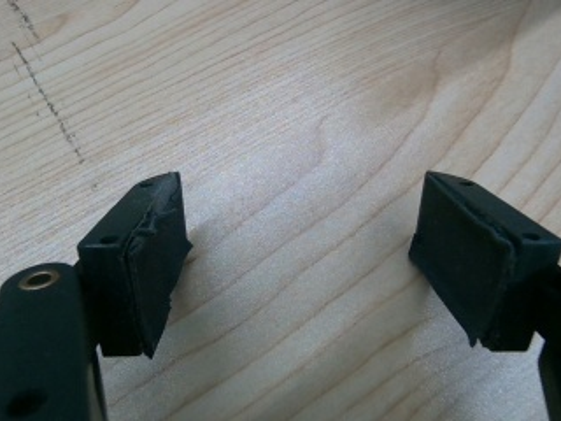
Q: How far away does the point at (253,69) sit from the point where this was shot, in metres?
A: 0.135 metres
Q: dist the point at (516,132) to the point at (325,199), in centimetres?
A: 7.0 centimetres
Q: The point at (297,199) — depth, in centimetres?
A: 11.4 centimetres
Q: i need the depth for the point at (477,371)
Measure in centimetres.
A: 9.4 centimetres
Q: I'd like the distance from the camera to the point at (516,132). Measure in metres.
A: 0.126 metres
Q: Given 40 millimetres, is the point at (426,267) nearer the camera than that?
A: no
